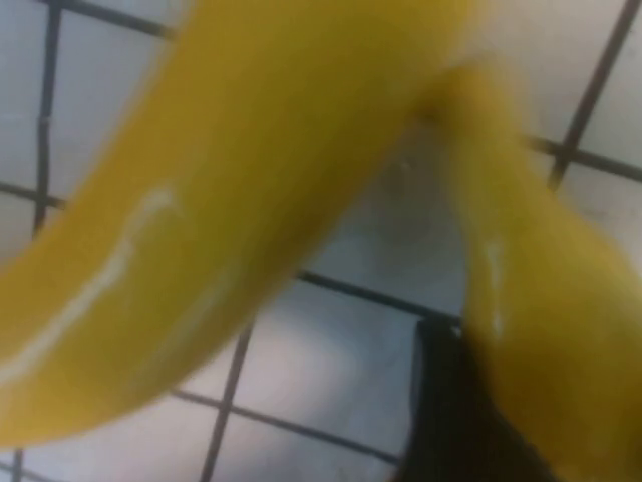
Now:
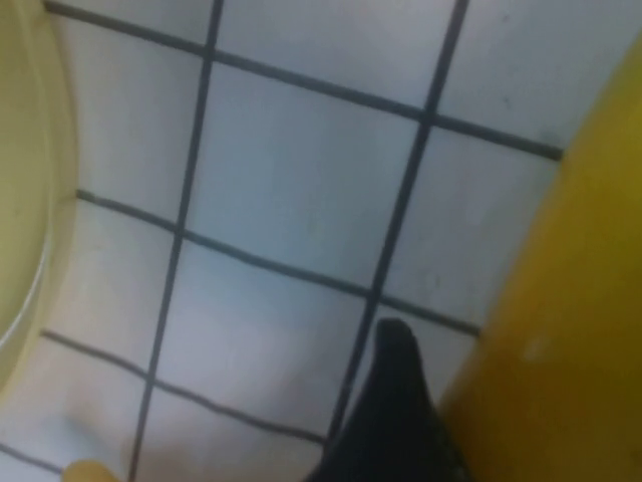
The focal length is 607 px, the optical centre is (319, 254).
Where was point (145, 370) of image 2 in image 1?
out of view
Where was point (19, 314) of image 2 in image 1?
out of view
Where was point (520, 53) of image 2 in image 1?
out of view
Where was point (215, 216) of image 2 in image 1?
out of view
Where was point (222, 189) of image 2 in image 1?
out of view
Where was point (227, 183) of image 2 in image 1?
out of view
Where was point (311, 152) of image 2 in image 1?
out of view
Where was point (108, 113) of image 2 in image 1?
out of view
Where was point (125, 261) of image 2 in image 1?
out of view
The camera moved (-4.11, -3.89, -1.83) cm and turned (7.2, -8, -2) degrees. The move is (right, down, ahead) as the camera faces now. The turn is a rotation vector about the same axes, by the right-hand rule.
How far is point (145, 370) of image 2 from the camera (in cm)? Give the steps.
Match in image 1: out of view, so can't triangulate
Depth ≈ 19.2 cm
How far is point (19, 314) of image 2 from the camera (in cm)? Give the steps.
Match in image 1: out of view, so can't triangulate
Depth ≈ 19.7 cm
